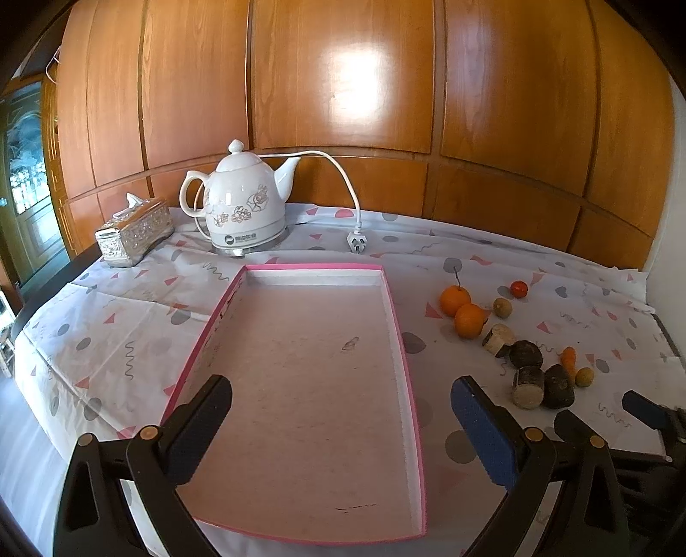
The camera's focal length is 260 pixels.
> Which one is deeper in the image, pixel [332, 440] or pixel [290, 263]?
Pixel [290, 263]
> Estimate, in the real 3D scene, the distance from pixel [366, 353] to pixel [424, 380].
6.2 centimeters
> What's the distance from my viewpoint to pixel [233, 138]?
48.1 centimeters
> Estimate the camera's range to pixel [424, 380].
22.9 centimeters
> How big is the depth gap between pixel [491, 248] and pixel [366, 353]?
19.6 centimeters
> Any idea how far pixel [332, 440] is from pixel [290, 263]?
26.2 centimeters
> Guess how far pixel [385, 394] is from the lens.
21.5 centimeters
